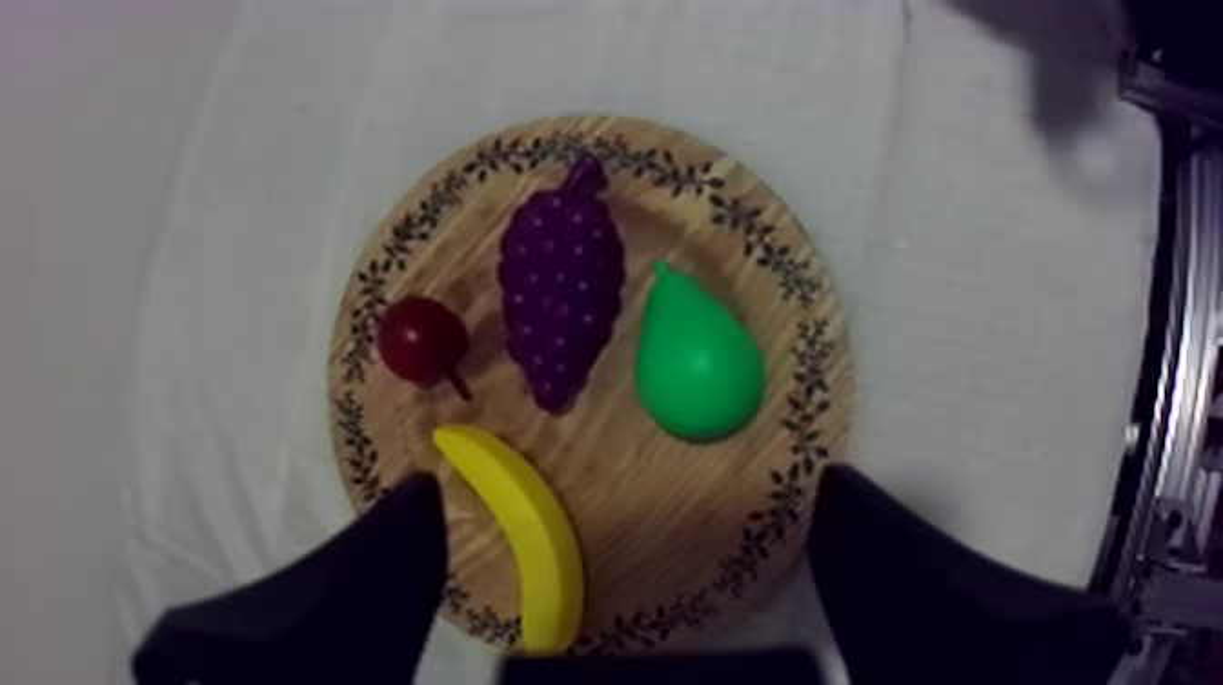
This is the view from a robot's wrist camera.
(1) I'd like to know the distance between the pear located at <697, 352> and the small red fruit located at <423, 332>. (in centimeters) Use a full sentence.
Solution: The distance of the pear located at <697, 352> from the small red fruit located at <423, 332> is about 16.4cm.
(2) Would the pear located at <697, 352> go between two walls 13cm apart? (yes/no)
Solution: yes
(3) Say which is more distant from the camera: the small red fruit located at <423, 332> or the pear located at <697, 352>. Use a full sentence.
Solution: Of the small red fruit located at <423, 332> and the pear located at <697, 352>, the camera is farther from the small red fruit.
